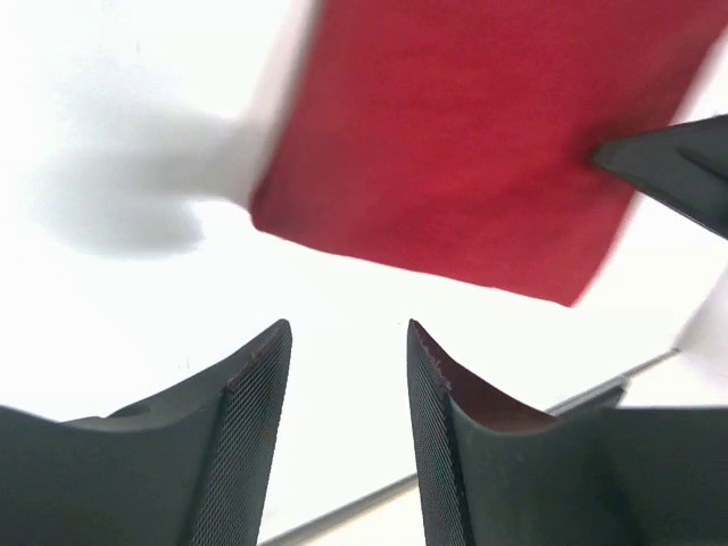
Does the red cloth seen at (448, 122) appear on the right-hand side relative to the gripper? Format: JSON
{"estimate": true}
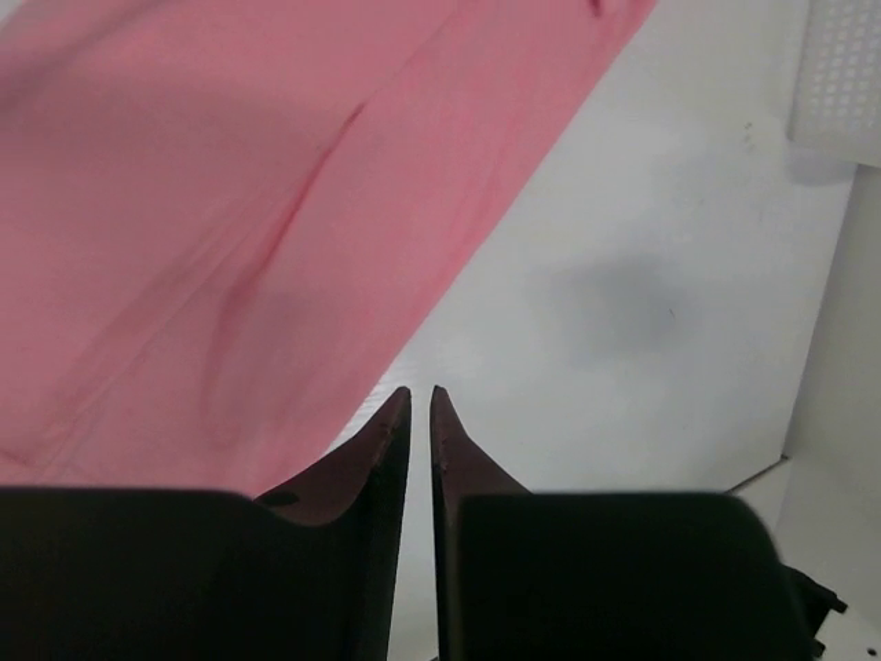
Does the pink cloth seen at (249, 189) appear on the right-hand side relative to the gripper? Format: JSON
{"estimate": false}
